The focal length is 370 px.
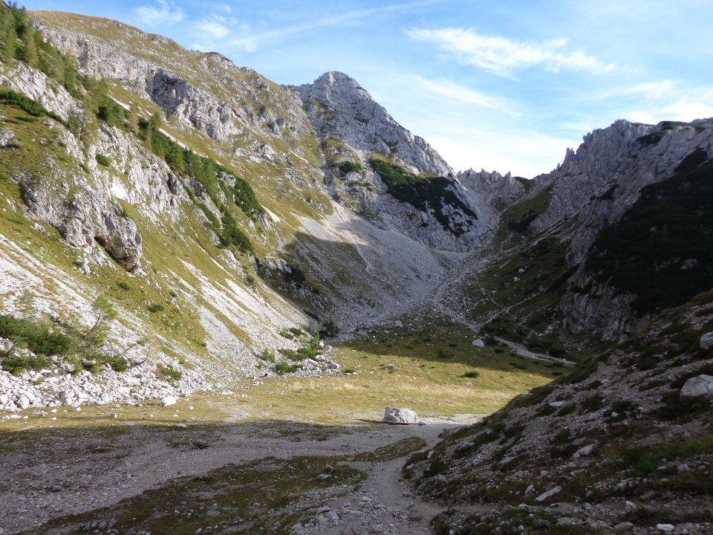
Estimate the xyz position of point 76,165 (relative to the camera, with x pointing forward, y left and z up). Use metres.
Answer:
(44.25, 33.48, 12.19)

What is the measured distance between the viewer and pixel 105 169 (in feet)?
169

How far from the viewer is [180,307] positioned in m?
45.5

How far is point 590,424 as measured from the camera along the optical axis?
13562mm

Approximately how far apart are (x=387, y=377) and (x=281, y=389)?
1729 cm

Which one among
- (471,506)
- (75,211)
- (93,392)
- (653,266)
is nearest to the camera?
(471,506)

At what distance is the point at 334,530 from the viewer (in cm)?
1189

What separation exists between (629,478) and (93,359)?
3484cm

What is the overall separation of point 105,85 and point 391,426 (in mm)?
74093

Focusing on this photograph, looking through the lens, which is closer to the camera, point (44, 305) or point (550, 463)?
point (550, 463)

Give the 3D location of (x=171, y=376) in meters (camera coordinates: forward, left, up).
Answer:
(35.12, 17.56, -10.31)

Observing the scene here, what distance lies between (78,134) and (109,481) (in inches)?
1988

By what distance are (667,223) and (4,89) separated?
11580cm

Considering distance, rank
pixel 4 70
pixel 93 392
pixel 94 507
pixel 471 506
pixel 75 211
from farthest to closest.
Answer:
pixel 4 70, pixel 75 211, pixel 93 392, pixel 94 507, pixel 471 506

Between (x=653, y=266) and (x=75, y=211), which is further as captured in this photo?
(x=653, y=266)

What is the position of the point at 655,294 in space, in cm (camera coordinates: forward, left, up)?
(6812, -5496, -498)

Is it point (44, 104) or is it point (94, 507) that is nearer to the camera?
point (94, 507)

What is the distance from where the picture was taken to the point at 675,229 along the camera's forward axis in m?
76.9

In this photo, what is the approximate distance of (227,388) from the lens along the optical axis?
39.3 m

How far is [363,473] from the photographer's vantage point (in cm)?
1975

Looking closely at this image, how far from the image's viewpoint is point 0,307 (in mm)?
26688

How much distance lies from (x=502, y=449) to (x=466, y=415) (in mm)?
23393

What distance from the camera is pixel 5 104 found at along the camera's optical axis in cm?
4469
